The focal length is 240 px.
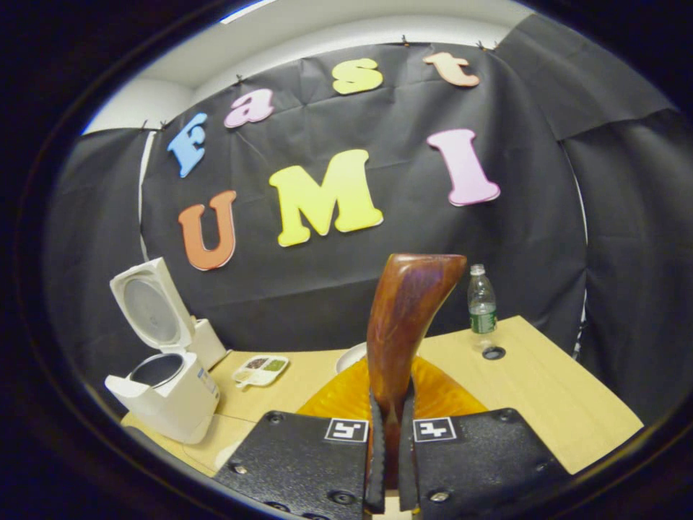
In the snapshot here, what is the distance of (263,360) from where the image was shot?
640mm

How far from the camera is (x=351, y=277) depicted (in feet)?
2.387

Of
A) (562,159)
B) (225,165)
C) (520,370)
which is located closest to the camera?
(520,370)

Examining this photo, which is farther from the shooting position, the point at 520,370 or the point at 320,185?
the point at 320,185

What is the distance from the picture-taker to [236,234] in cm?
78.6

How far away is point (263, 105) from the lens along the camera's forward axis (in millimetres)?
735

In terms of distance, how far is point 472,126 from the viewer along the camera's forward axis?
22.35 inches

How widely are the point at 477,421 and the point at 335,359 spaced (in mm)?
609

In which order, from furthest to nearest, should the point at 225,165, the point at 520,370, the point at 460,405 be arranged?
the point at 225,165 > the point at 520,370 > the point at 460,405

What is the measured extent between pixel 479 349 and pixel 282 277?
641 mm

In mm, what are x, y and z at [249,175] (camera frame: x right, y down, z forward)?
(-381, -358, 774)

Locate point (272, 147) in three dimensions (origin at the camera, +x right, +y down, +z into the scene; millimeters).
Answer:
(-298, -472, 751)

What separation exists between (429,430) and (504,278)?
74.0cm

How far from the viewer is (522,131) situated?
0.514 meters

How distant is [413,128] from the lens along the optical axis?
631 millimetres

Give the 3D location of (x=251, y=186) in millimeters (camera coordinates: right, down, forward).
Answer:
(-362, -302, 774)

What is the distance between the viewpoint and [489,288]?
1.353 ft

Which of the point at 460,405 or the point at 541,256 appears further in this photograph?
the point at 541,256

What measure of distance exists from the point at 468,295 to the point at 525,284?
0.360 metres

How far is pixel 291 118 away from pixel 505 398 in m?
1.122

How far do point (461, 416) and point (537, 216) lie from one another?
2.595ft

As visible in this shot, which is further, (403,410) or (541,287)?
(541,287)

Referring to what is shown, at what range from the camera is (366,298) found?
28.48 inches
